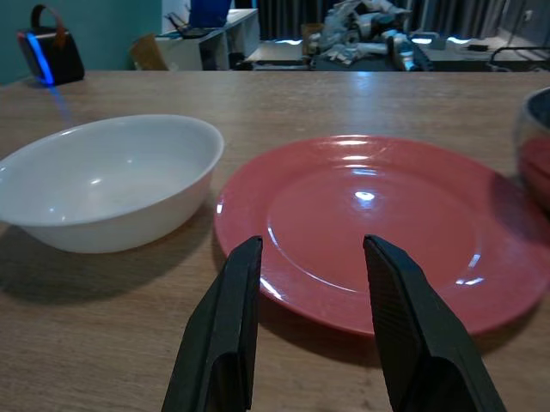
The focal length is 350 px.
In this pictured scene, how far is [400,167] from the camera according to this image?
292 millimetres

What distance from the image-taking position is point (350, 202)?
0.26 metres

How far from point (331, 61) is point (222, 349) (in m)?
1.61

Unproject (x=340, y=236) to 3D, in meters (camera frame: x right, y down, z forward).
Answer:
(0.043, 0.021, 0.228)

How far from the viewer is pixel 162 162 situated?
0.30 metres

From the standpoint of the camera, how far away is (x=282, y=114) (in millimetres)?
433

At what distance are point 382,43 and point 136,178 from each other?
1.55 meters

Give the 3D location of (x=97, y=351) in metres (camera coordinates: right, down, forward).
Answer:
(-0.088, 0.074, 0.174)

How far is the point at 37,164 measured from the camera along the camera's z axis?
256mm

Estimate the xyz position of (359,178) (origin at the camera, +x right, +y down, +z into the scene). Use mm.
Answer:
(70, -20, 285)

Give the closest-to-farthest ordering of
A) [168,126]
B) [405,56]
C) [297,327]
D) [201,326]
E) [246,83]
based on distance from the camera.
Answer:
[201,326] < [297,327] < [168,126] < [246,83] < [405,56]

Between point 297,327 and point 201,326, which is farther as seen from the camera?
point 297,327

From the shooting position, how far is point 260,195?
0.862 ft

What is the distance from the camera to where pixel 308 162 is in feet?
0.99

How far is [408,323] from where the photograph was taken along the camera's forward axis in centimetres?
7.3

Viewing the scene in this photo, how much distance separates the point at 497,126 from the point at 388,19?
5.021 ft

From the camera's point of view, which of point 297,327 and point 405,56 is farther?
point 405,56

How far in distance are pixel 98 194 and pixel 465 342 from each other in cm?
27.5

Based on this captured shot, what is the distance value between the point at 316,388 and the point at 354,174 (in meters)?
0.18

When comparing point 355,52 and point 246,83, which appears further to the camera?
point 355,52

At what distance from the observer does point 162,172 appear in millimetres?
299

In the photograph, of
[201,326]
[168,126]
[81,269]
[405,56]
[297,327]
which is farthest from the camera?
[405,56]

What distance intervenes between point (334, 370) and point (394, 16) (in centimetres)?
193.5
